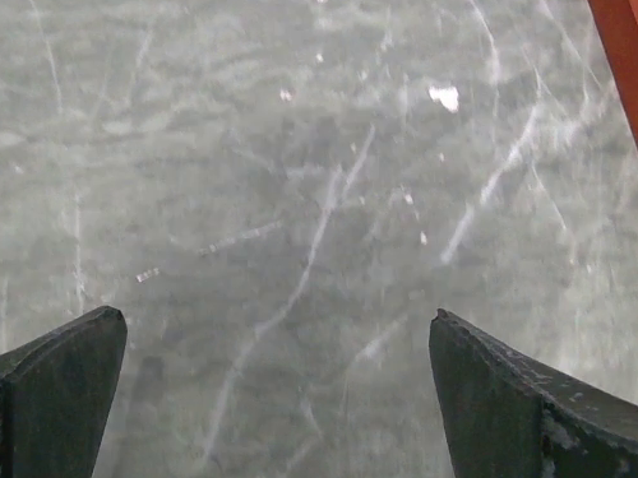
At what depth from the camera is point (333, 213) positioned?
19.5 centimetres

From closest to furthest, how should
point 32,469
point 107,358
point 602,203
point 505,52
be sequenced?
point 32,469 < point 107,358 < point 602,203 < point 505,52

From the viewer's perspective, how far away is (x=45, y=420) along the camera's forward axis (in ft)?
0.326

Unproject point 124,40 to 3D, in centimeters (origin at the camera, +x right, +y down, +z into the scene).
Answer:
(-7.5, -7.6, 21.0)

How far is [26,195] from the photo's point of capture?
18.1 cm

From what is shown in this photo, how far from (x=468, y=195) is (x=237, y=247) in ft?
0.285

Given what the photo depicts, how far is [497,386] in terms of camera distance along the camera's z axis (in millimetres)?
99

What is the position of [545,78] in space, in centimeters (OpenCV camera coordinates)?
(9.3, -6.6, 23.1)

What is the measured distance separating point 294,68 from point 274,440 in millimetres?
137

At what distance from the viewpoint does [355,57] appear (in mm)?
221

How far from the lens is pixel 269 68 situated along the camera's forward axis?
21.4 centimetres

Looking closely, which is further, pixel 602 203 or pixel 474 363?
pixel 602 203

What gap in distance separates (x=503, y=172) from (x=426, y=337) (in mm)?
72

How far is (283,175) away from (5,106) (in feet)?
0.337

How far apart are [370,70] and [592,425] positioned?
0.571 feet

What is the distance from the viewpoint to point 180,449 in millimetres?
160

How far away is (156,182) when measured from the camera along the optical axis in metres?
0.190

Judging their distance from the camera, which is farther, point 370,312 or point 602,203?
point 602,203

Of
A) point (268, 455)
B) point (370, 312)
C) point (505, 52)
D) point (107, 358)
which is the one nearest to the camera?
point (107, 358)

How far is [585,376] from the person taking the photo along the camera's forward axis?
0.186 meters

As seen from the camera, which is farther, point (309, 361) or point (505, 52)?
point (505, 52)

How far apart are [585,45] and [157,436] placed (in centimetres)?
23.0

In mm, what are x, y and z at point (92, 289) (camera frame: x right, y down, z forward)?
(-73, 16, 173)
